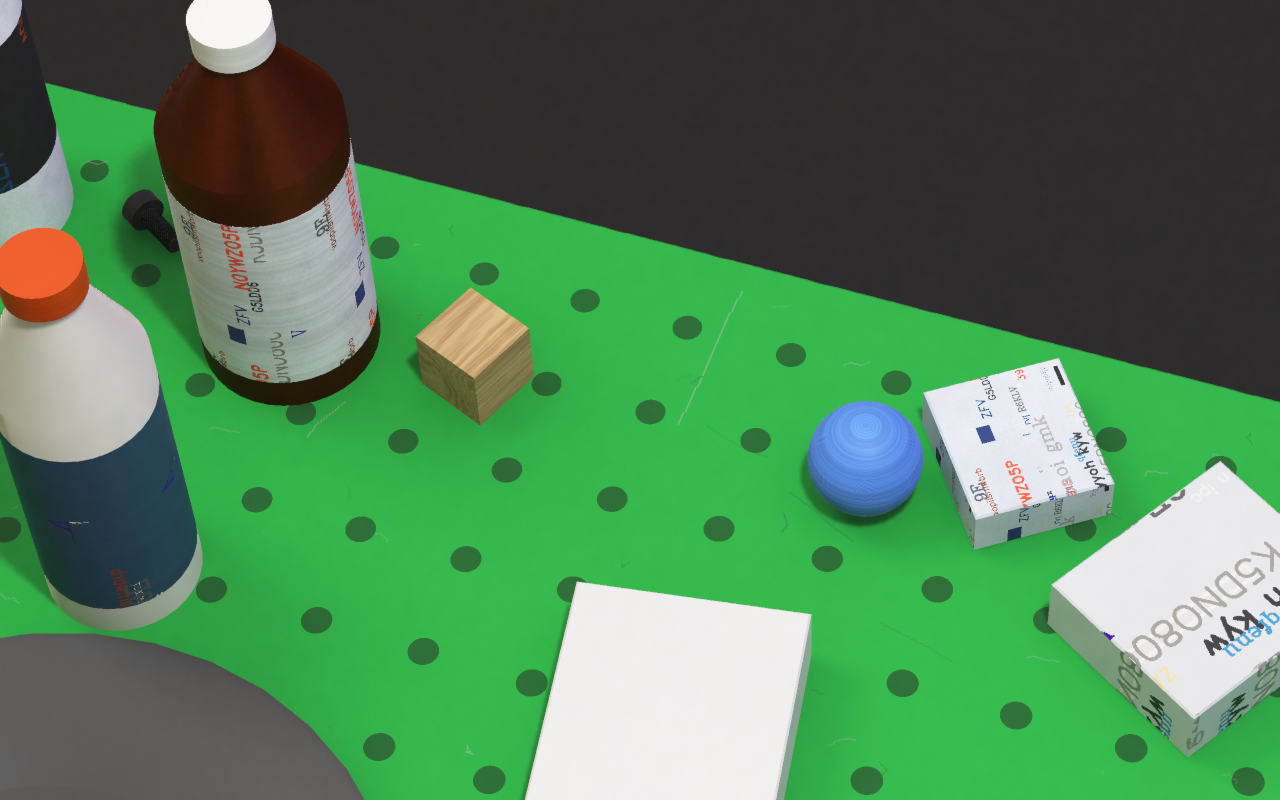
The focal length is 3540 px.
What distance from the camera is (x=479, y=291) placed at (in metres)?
1.393

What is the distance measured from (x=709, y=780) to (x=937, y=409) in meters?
0.183

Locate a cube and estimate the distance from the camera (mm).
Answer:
(475, 356), 1336 mm

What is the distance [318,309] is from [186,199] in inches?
2.95

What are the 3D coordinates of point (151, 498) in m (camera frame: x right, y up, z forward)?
(-0.173, -0.035, 1.255)

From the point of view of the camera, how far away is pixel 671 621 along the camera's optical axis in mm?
1265

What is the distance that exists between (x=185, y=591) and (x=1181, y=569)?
1.196ft

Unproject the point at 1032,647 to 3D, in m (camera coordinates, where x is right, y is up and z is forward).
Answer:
(0.143, -0.090, 1.287)

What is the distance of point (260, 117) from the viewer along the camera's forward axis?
4.100 ft

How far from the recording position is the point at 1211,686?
48.89 inches

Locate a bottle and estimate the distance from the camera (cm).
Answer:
[266, 210], 126.8 cm

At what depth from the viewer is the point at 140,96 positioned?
2294 mm

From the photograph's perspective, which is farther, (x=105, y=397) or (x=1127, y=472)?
(x=1127, y=472)

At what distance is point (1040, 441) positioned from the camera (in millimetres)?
1314

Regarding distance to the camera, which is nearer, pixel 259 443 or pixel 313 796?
pixel 313 796

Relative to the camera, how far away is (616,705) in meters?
1.246

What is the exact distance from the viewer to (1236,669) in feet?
4.086

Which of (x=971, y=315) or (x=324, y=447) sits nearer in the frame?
(x=324, y=447)

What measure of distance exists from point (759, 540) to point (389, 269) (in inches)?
7.69
